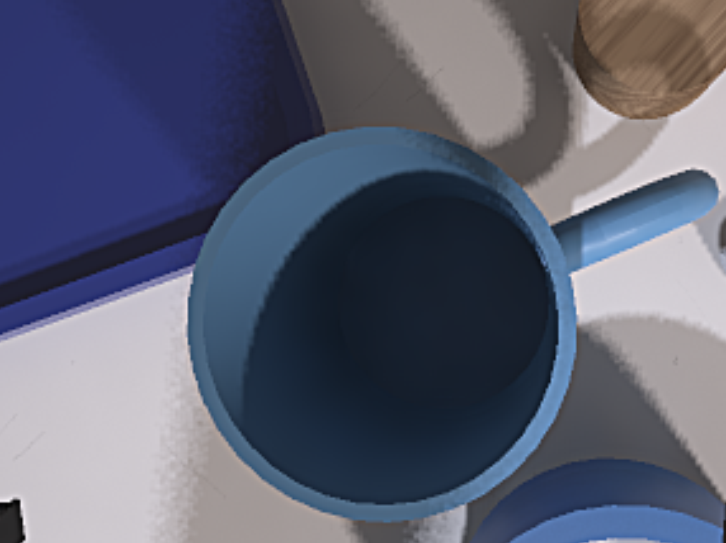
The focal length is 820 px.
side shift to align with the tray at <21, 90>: 4.8 inches left
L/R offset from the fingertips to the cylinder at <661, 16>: 2.3 inches right
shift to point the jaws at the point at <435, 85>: 0.2 inches right, 2.0 inches up
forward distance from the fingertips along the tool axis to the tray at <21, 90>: 6.7 inches
